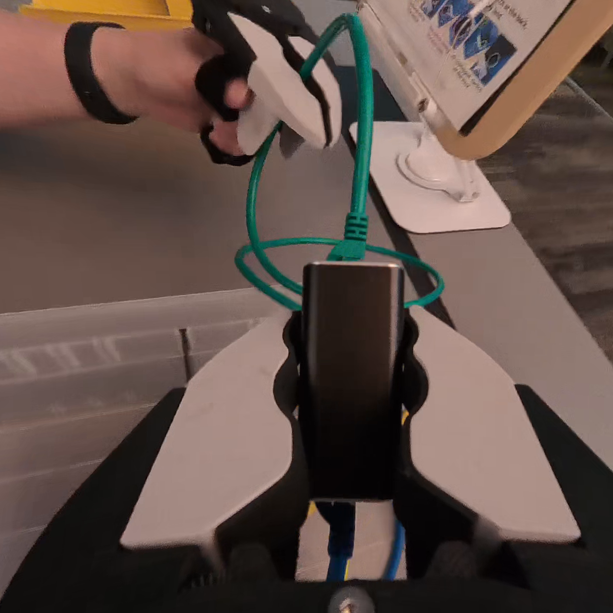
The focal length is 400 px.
**Question:** From where this photo was taken, how far away is the spot at pixel 538,17? Roughly is fine.
**Answer:** ~11in

**Question:** Find the real distance, not the image one, between the white stand near 407,196 and the black switch near 352,379. Roughly is fine.
**Answer:** ~17in

**Question:** checking depth order, the white stand near 407,196 or the spot at pixel 492,97 nearer the camera?
**Answer:** The spot at pixel 492,97

**Question:** Let me know the depth of the black switch near 352,379. Roughly is fine.
**Answer:** ~4in

**Question:** What depth would a depth sensor at the camera report for the spot at pixel 537,185? Roughly is fine.
**Answer:** ~74in

**Question:** Hey, which is nearer the camera, the spot at pixel 129,117 or the spot at pixel 338,424?
**Answer:** The spot at pixel 338,424

